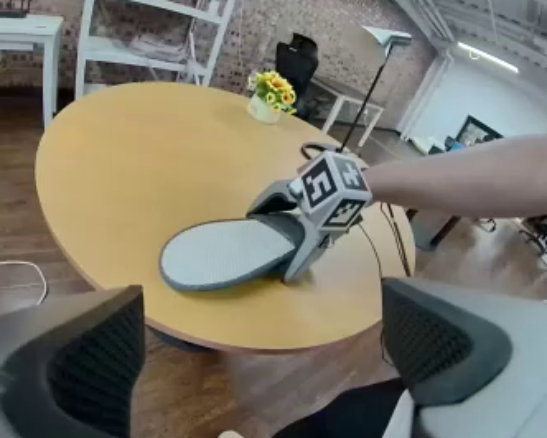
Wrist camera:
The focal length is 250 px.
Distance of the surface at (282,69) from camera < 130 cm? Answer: No.
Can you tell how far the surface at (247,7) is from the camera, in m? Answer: 2.014
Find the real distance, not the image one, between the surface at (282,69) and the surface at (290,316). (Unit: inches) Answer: 96.6
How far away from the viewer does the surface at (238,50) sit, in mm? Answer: 2362
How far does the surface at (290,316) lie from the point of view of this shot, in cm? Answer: 36.4
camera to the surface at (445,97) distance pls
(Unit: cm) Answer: 487.4
